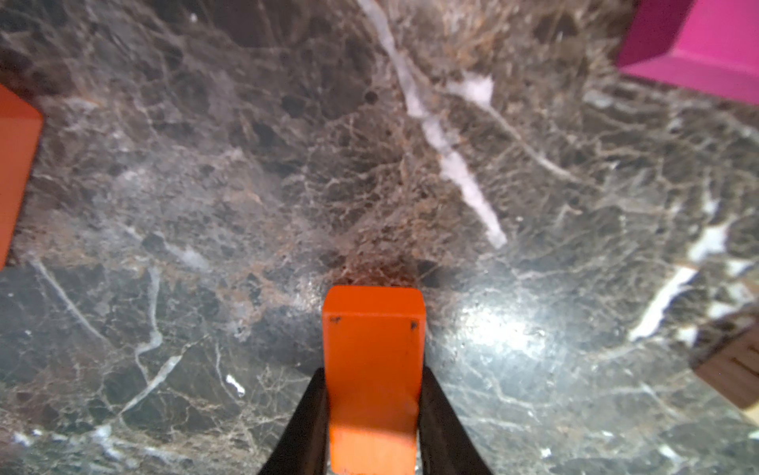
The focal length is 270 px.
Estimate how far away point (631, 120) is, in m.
0.069
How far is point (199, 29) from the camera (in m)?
0.070
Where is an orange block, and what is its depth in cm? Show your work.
Location: (372, 319)
Edges: (326, 380), (420, 380)
Size in the image = 420 - 326 = 94 px
True size ~ 2.8 cm
Depth = focal length * true size / size in the image = 270 * 2.8 / 94 = 8.0 cm
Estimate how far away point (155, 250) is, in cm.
9.0
